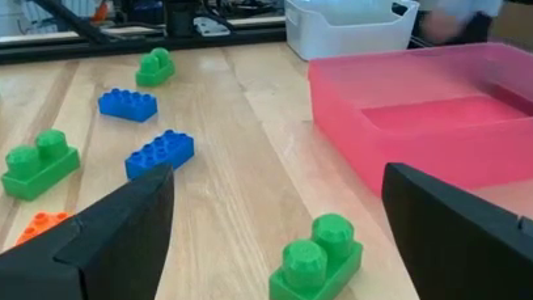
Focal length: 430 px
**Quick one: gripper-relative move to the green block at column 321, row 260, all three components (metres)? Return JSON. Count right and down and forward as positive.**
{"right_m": 0.037, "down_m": 0.108, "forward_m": 0.098}

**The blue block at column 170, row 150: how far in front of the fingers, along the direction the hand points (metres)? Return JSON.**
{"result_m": 0.252}

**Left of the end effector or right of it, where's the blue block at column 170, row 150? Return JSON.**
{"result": "left"}

